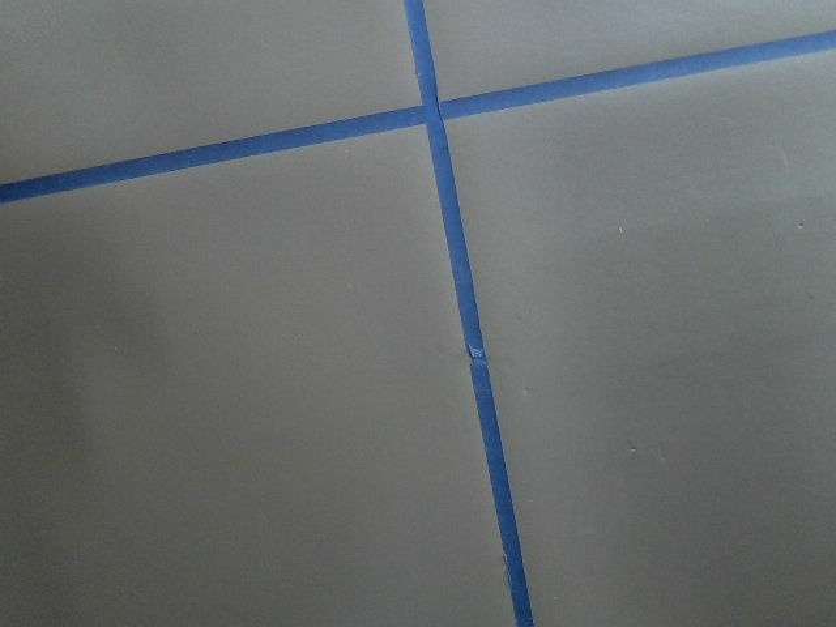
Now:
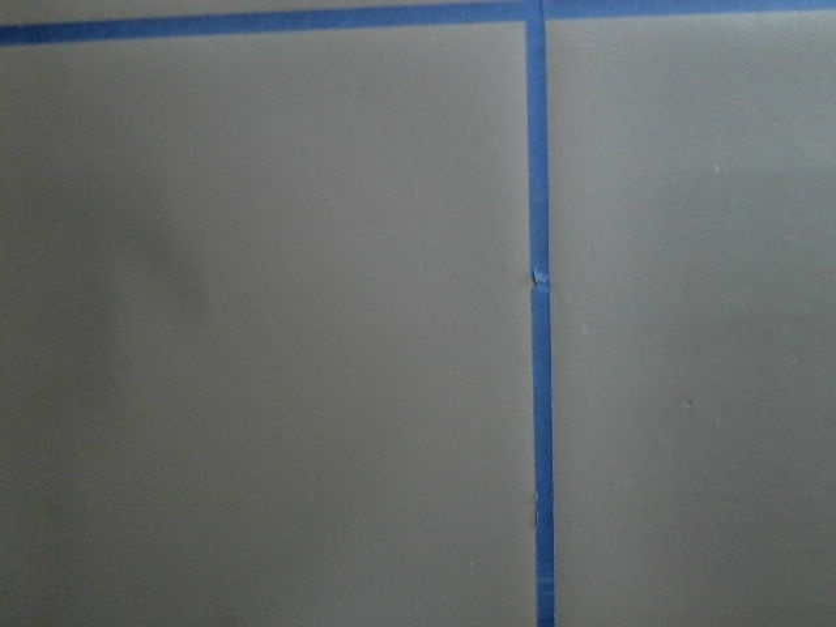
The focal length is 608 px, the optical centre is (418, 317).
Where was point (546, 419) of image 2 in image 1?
[503, 482]
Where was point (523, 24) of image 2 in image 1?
[424, 126]
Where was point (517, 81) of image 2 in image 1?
[427, 178]
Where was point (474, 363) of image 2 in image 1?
[428, 440]
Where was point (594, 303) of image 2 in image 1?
[530, 368]
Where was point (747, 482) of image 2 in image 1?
[700, 514]
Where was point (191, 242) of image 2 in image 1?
[148, 365]
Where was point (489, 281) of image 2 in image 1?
[429, 362]
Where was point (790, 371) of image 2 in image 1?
[722, 404]
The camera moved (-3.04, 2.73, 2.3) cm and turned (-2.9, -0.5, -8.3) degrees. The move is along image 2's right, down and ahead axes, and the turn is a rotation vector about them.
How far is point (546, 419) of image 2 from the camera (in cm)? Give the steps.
Same point in image 1: (503, 482)
Lens distortion: small
With the camera's turn undone = (503, 482) rotated by (2.9, 0.5, 8.3) degrees = (485, 460)
Shift in x = 485 - 546 = -61 px
Pixels from centre = 485 - 418 = 67 px
Depth = (focal length · move right - pixels from centre · move ahead) / shift = (608 · (-3.04) - 67 · 2.3) / (-61) = (-1848.32 - 154.1) / (-61) = -2002.42 / (-61) = 32.8 cm
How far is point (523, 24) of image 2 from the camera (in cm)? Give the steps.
Same point in image 1: (424, 126)
Lens distortion: small
With the camera's turn undone = (424, 126) rotated by (2.9, 0.5, 8.3) degrees = (460, 95)
Shift in y = 95 - 24 = 71 px
Pixels from centre = 95 - 317 = -222 px
Depth = (focal length · move down - pixels from centre · move ahead) / shift = (608 · 2.73 - (-222) · 2.3) / 71 = (1659.84 - (-510.6)) / 71 = 2170.44 / 71 = 30.6 cm
